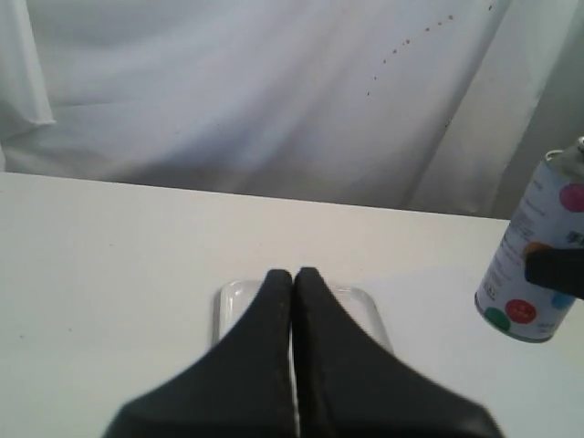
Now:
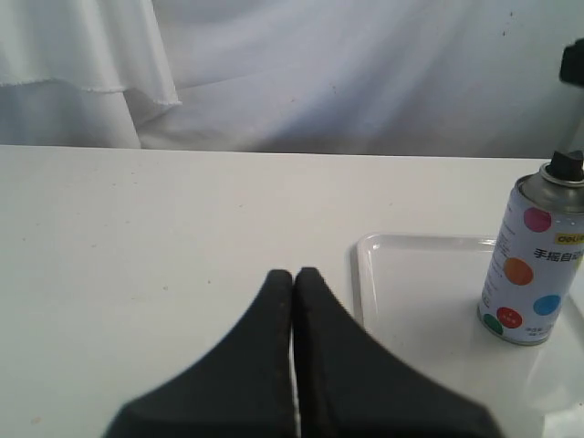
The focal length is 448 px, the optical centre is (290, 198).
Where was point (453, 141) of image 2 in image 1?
[322, 181]
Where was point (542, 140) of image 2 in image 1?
[394, 186]
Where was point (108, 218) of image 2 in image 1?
out of view
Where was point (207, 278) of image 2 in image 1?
[68, 327]
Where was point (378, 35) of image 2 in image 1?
[260, 82]
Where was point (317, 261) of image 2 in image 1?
[182, 307]
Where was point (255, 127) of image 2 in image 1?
[135, 152]
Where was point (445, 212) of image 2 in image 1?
[303, 258]
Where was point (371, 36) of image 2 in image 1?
[254, 82]
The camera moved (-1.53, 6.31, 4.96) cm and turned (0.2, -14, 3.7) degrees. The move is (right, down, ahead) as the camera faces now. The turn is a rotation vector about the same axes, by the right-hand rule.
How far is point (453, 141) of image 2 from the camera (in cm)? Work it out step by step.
Match in image 1: (322, 181)
Lens distortion: small
Without the rotation = (322, 181) rotated by (-0.2, 14, -3.7) degrees = (435, 176)
Parallax in y = 176 − 141 = 35 px
Pixels from centre = 176 − 198 = -22 px
Depth = (focal length × move down − pixels from centre × move ahead) / parallax = (448 × 6.31 − (-22) × 4.96) / 35 = (2826.88 − (-109.12)) / 35 = 2936 / 35 = 83.9 cm
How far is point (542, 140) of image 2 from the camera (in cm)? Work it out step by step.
Match in image 1: (394, 186)
Lens distortion: small
Without the rotation = (394, 186) rotated by (-0.2, 14, -3.7) degrees = (518, 175)
Parallax in y = 175 − 140 = 35 px
Pixels from centre = 175 − 198 = -23 px
Depth = (focal length × move down − pixels from centre × move ahead) / parallax = (448 × 6.31 − (-23) × 4.96) / 35 = (2826.88 − (-114.08)) / 35 = 2940.96 / 35 = 84.0 cm
